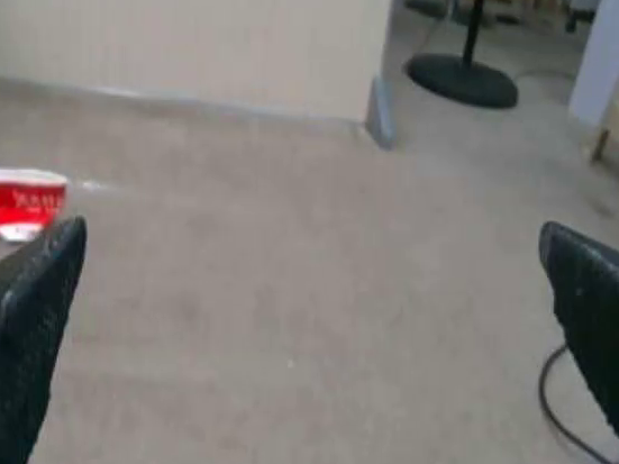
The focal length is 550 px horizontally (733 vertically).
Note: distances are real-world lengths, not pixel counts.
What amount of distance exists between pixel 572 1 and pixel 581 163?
2.301 metres

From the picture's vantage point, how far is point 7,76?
1.339 meters

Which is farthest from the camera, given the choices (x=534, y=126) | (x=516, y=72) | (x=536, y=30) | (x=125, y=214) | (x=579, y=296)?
(x=536, y=30)

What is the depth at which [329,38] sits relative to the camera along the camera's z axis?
1456mm

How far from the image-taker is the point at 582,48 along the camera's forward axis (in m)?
2.940

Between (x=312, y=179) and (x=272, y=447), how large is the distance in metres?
0.645

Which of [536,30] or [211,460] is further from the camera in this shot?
[536,30]

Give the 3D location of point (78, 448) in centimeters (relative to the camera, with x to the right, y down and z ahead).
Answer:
(-26.7, 18.8, 60.6)

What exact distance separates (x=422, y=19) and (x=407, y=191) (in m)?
1.653

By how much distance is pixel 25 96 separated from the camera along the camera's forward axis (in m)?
1.289

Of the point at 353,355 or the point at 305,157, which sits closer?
the point at 353,355

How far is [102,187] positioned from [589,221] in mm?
1106

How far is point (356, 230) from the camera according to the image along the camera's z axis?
1113 millimetres

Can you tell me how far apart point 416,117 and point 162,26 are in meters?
0.773

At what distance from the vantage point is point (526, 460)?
2.468 feet

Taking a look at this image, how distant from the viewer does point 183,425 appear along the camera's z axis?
0.669 meters

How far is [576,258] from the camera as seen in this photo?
108mm

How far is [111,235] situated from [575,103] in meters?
1.669

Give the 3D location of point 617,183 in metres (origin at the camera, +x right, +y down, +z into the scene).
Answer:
(0.830, -0.098, 1.585)

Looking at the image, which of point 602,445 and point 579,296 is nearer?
point 579,296

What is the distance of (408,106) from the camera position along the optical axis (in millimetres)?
1748

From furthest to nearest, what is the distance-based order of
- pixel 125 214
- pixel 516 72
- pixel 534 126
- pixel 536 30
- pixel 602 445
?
pixel 536 30
pixel 516 72
pixel 534 126
pixel 125 214
pixel 602 445

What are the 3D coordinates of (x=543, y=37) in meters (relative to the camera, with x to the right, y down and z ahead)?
(1.195, -0.752, 2.975)
